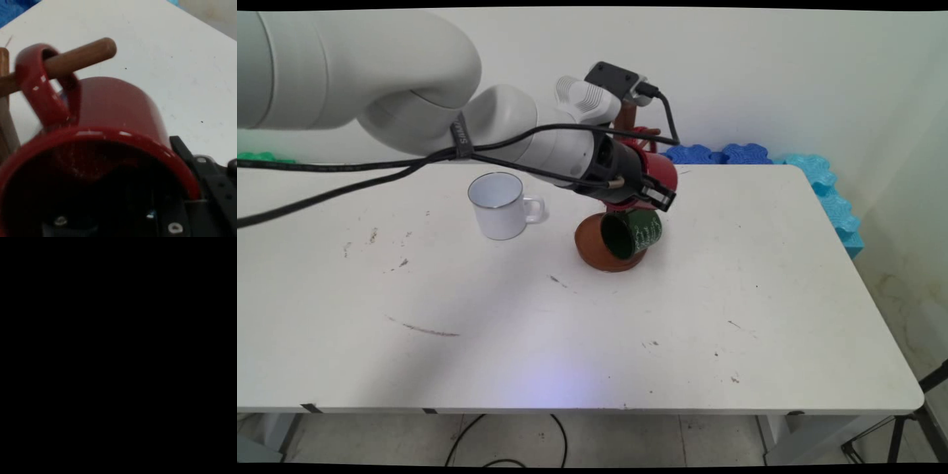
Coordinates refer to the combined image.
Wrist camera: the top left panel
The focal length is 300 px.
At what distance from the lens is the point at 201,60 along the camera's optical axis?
0.53 m

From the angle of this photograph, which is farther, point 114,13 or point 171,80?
point 114,13

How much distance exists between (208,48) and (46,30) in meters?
0.29

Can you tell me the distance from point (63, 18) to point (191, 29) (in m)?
0.24

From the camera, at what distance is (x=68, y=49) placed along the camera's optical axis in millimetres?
503

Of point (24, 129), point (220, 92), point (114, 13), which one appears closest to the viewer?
point (24, 129)

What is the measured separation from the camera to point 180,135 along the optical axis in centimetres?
44.7

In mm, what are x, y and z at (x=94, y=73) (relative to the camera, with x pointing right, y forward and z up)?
(-40, 485, 74)

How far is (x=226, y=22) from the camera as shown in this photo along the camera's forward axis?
892 millimetres

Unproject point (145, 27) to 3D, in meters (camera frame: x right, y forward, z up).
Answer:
(0.050, 0.554, 0.169)

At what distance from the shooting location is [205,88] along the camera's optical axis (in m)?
0.50

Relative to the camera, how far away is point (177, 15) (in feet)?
1.90

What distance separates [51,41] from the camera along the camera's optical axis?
0.51m

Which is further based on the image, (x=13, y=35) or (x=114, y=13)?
(x=114, y=13)

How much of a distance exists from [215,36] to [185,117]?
0.645 feet

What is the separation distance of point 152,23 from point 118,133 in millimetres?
488

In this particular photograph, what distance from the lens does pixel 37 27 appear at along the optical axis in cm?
51.9
